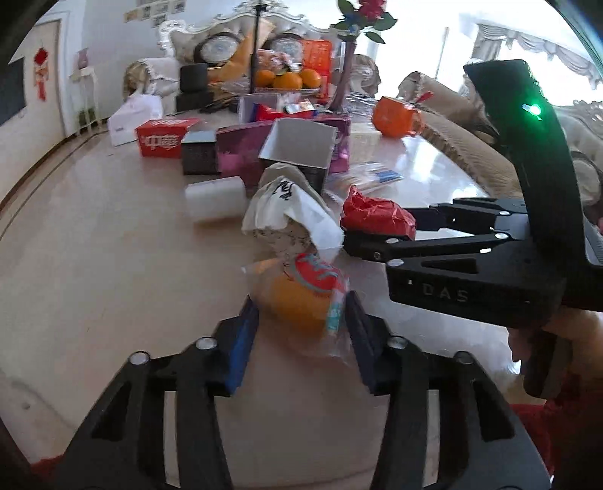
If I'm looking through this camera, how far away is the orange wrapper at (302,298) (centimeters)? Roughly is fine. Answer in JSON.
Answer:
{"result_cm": 10}
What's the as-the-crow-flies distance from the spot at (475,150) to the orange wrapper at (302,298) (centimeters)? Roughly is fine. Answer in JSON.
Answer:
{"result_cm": 103}
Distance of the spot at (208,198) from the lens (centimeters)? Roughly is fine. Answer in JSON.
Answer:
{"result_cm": 15}
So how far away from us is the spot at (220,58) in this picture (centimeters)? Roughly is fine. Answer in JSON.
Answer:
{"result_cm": 118}
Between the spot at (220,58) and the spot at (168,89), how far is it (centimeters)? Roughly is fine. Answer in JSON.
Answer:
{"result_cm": 45}
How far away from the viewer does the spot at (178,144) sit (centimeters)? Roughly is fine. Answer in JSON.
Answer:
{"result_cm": 24}
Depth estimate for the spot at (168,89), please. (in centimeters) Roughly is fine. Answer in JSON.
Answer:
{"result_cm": 103}
